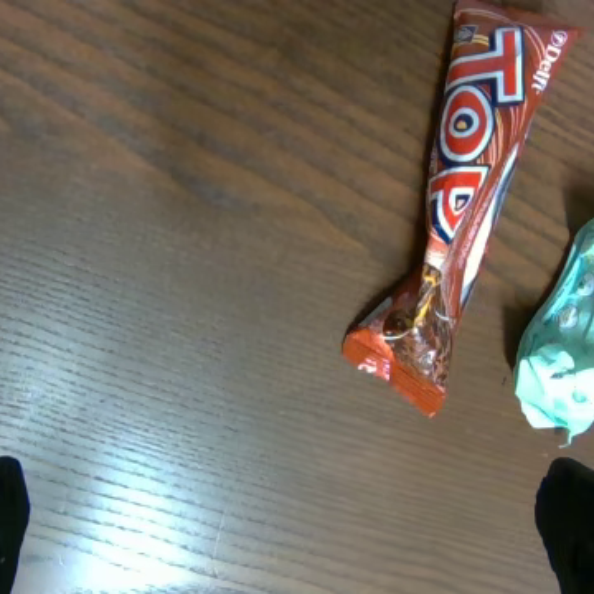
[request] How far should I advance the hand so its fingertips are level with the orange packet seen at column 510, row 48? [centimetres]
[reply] 16.7
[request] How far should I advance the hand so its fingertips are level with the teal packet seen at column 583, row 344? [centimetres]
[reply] 13.8
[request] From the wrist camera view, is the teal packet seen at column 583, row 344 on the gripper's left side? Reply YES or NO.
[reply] NO
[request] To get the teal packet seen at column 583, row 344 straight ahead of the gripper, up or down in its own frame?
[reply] down
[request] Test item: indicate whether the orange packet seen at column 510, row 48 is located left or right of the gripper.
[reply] right
